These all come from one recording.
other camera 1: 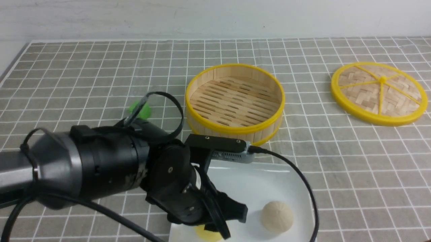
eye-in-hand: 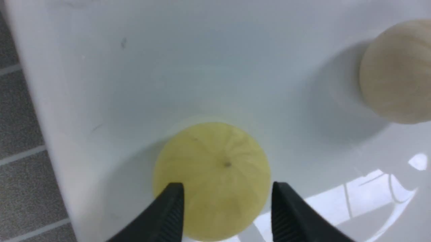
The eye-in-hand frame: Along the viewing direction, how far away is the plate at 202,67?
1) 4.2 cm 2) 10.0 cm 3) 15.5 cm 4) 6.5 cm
3
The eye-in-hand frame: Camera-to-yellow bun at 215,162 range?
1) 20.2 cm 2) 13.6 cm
2
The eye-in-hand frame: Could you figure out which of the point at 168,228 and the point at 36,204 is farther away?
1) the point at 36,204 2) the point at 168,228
1
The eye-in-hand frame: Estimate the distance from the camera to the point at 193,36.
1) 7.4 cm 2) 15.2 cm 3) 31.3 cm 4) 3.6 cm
2
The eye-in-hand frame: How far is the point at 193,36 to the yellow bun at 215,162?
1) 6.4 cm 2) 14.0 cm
1
